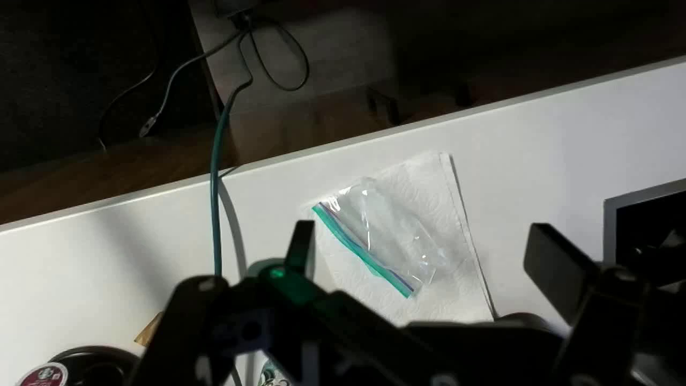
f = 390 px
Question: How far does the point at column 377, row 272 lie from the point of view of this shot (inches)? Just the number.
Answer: 19.6

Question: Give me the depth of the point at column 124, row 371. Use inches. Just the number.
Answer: 19.0

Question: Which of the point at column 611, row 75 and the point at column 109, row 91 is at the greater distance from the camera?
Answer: point at column 109, row 91

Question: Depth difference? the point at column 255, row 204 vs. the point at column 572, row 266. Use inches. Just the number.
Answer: 13.4

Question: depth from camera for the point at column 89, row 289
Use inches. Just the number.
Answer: 18.9

